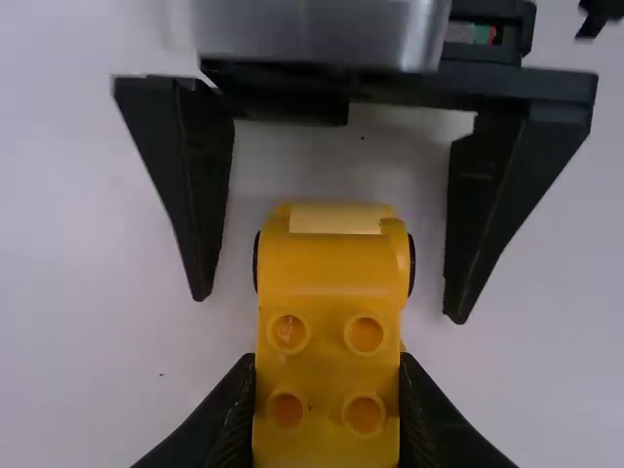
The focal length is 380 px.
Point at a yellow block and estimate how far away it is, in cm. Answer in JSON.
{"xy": [334, 270], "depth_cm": 8.7}
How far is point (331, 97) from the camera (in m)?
0.149
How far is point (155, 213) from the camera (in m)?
0.179
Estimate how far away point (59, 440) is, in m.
0.158
